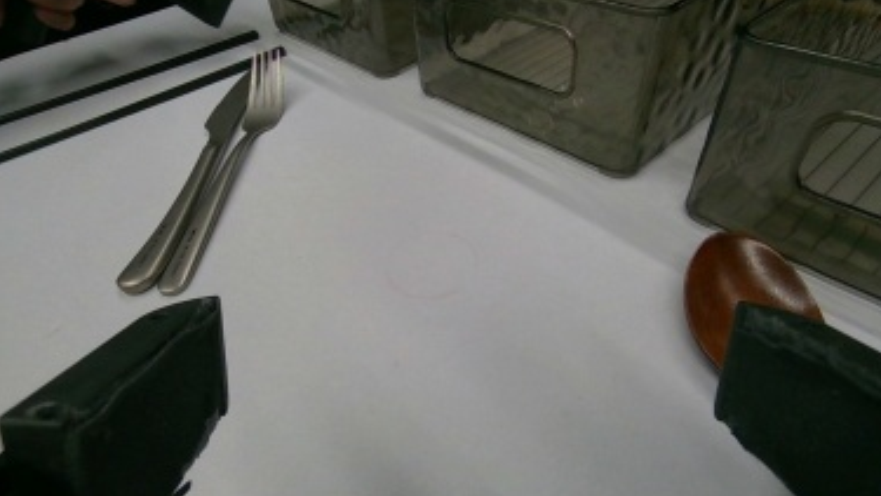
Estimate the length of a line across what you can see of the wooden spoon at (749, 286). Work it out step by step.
Actual span ≈ 4.0 cm
Edge pixels: (687, 317), (790, 267)
Span in the image = √((790 − 687)² + (317 − 267)²) = 114 px
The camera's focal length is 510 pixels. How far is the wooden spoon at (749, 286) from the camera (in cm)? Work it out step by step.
Distance from the camera = focal length × actual span ÷ span in the image = 510 × 4.0 ÷ 114 = 17.9 cm
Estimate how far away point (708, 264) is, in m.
0.178
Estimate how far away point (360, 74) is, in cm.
35.2
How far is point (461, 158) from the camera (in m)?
0.269
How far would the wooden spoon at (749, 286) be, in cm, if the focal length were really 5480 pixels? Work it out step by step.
Distance from the camera = focal length × actual span ÷ span in the image = 5480 × 4.0 ÷ 114 = 192.3 cm
